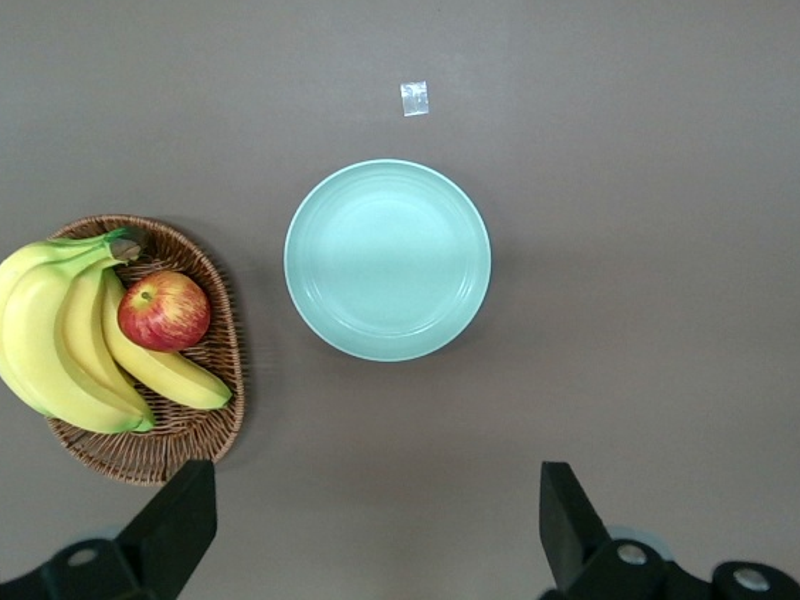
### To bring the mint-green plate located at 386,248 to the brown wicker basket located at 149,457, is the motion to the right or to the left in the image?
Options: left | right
left

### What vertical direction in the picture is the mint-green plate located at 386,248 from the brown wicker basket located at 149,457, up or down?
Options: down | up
up

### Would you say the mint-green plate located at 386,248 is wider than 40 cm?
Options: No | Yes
No

